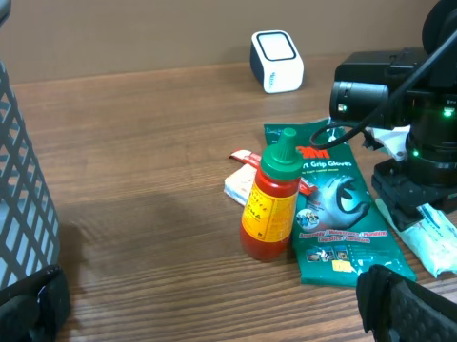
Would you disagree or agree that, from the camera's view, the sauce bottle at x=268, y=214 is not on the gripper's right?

disagree

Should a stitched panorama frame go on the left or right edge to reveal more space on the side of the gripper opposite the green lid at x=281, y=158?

left

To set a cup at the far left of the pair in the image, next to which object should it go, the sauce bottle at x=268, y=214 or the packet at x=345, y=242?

the sauce bottle

